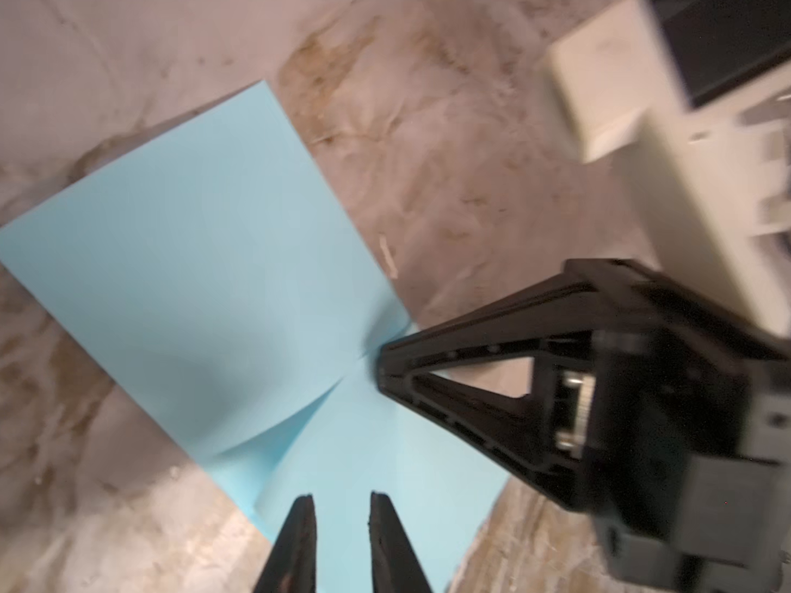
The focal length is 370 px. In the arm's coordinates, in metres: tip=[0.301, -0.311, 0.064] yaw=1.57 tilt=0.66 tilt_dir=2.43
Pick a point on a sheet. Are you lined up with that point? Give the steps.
Sheet: at (214, 260)
Spot straight below the gripper: (280, 457)
Offset right in the image ~ -0.023 m
Offset up in the image ~ 0.068 m
Image right, in the arm's axes = (cos(yaw), sin(yaw)) = (cos(1.57), sin(1.57)) = (0.001, 1.000)
Image up, in the arm's axes = (-sin(yaw), cos(yaw)) = (-1.000, 0.001)
Move = offset right * image right + offset up * image up = -0.023 * (0.001, 1.000) + 0.068 * (-1.000, 0.001) = (-0.068, -0.023) m
Target = tip + move = (0.301, -0.311) + (-0.068, -0.023) = (0.233, -0.334) m
Distance to move = sqrt((-0.068)**2 + (-0.023)**2) = 0.072 m
Lined up (within 0.02 m)? 0.072 >= 0.02, so no
